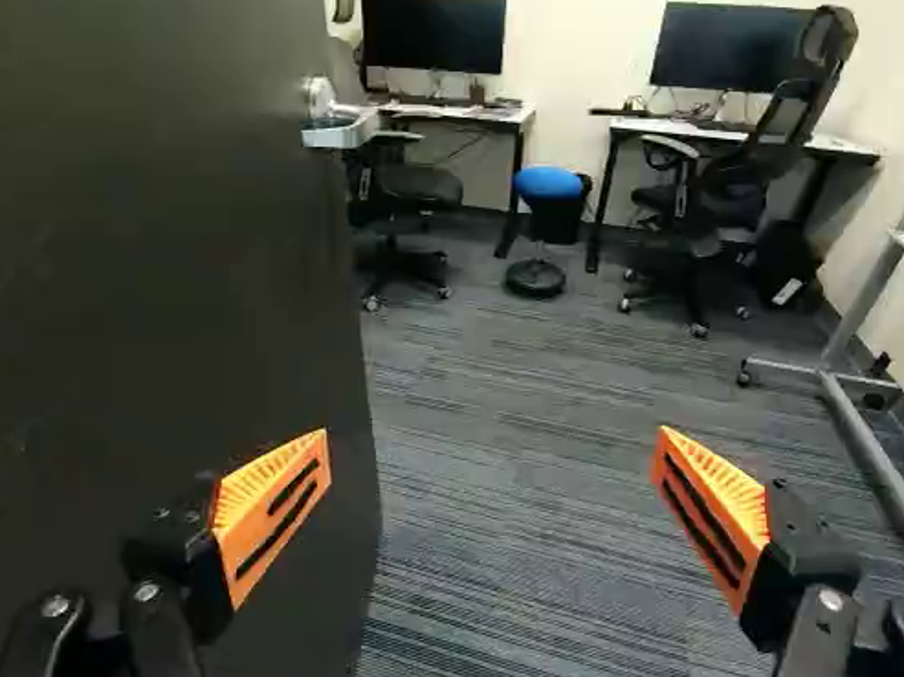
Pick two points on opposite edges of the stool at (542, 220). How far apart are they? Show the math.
True size ≈ 61.6 cm
Edges: (523, 293), (557, 168)
Size in the image = √((557 - 523)² + (293 - 168)²) = 130 px
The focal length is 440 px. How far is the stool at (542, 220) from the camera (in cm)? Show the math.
Distance from the camera = focal length × true size / size in the image = 440 × 61.6 / 130 = 208.5 cm
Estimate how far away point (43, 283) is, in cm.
19.9
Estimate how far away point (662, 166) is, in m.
2.459
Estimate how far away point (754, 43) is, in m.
2.115
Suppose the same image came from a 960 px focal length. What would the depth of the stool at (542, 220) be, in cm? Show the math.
Distance from the camera = focal length × true size / size in the image = 960 × 61.6 / 130 = 454.9 cm
